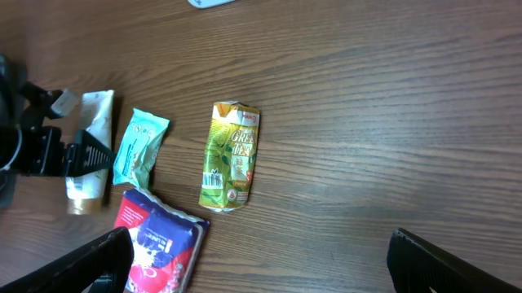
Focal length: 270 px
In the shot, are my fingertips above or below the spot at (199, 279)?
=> The fingertips appear above the spot at (199, 279) in the shot.
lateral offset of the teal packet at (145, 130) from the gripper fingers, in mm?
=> 180 mm left, approximately.
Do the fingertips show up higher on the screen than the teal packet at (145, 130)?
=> No.
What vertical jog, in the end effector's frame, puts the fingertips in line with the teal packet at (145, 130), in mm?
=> Go 80 mm down.
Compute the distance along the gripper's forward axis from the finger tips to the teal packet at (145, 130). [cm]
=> Still 31.4 cm.
